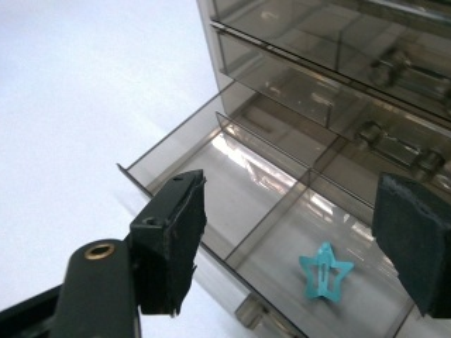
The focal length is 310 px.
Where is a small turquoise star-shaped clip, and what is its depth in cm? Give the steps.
Location: (324, 261)
Endpoints: (311, 297), (332, 248)
Size in the image = sqrt((332 - 311)^2 + (297 - 248)^2) = 53 px
Actual size: about 2.5 cm
Depth = focal length * actual size / size in the image = 310 * 2.5 / 53 = 14.6 cm
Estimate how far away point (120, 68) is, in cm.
26.6
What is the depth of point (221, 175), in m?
0.19
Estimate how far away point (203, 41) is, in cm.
27.5
